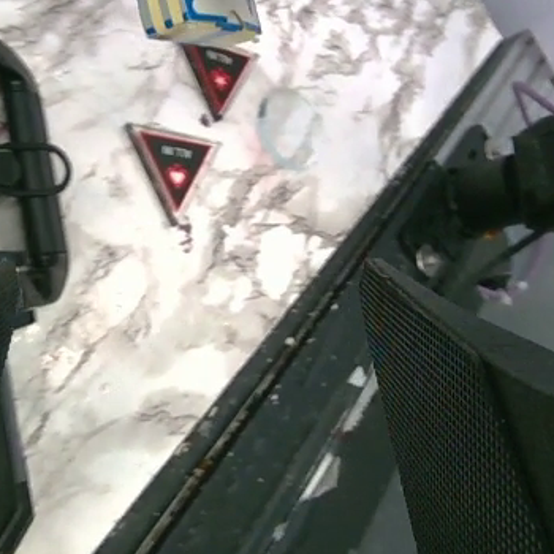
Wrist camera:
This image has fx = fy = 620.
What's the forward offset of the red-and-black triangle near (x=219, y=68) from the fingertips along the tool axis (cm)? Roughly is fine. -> 27
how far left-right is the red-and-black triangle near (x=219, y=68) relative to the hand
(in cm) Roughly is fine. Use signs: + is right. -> 1
